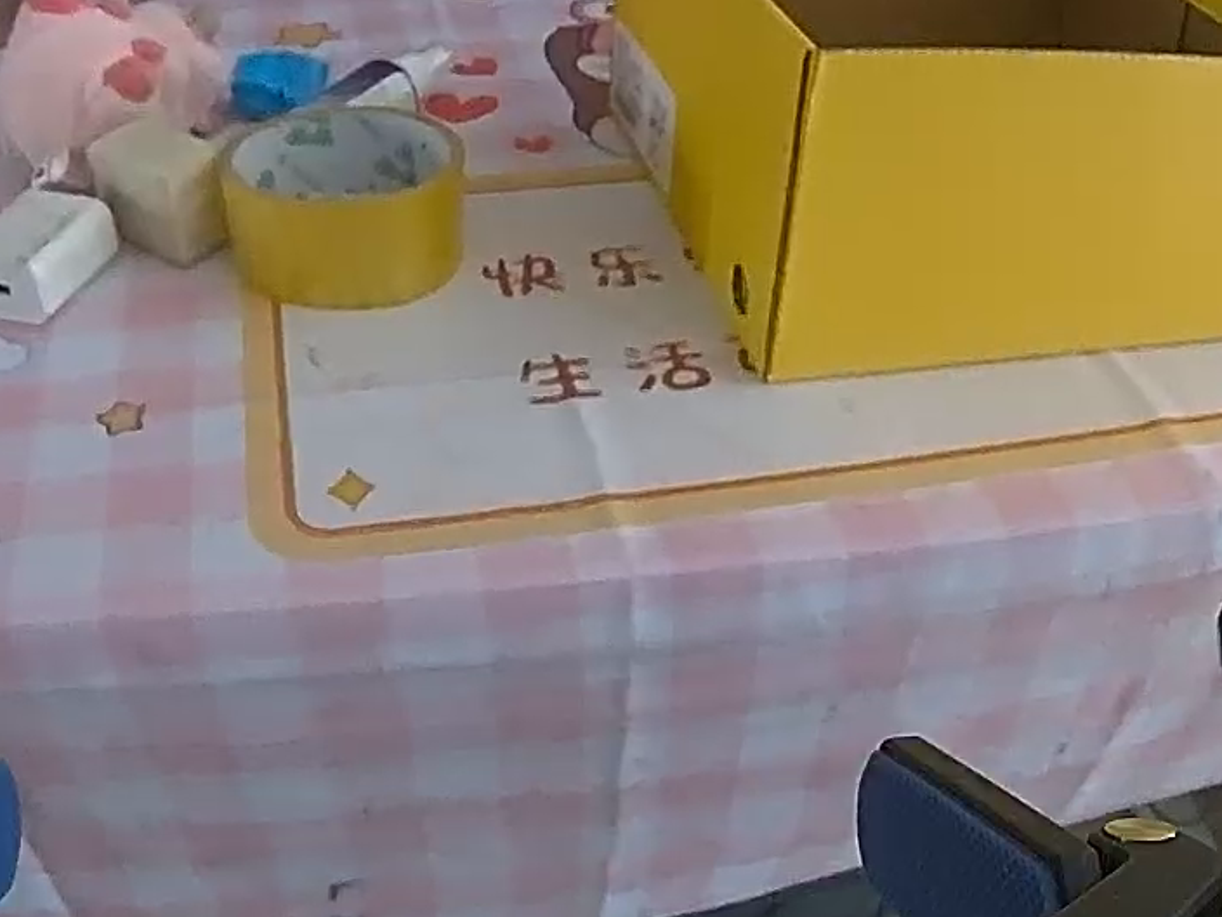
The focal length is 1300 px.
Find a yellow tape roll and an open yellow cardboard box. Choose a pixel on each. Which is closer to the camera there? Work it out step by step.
Yellow tape roll: at (341, 205), depth ≈ 43.9 cm
Open yellow cardboard box: at (1049, 214), depth ≈ 39.1 cm
Comparison: 39.1 < 43.9
Answer: open yellow cardboard box
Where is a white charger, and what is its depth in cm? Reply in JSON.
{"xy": [28, 257], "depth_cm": 44.6}
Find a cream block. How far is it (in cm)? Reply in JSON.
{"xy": [155, 181], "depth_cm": 47.1}
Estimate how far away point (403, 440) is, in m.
0.405
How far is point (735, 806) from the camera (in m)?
0.428
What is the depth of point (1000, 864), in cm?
10.2
